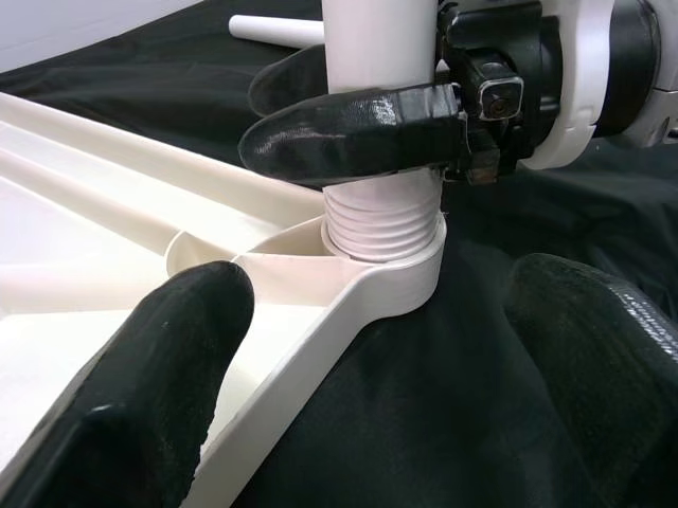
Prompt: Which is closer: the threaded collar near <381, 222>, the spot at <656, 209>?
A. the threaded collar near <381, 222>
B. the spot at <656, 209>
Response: A.

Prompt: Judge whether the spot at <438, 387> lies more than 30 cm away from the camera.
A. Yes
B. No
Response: B.

